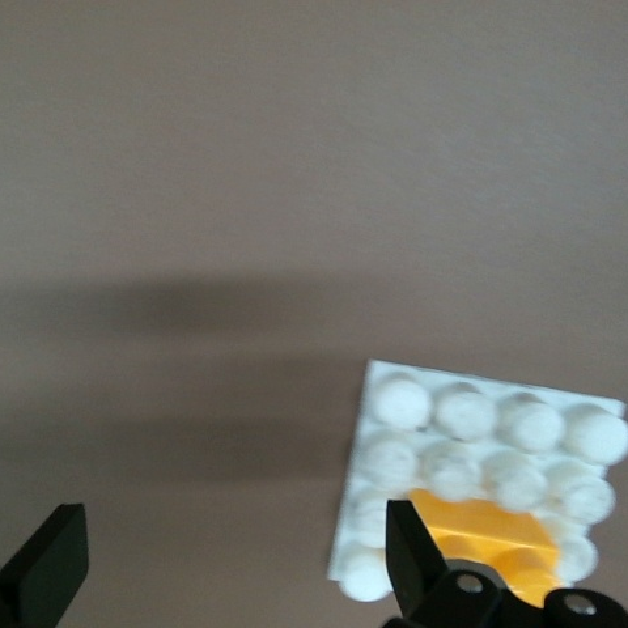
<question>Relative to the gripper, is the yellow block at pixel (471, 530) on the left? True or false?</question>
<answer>False</answer>
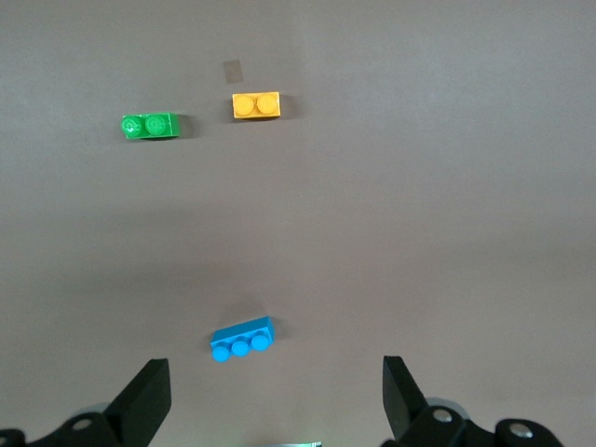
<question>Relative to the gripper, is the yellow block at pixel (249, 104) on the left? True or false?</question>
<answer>True</answer>
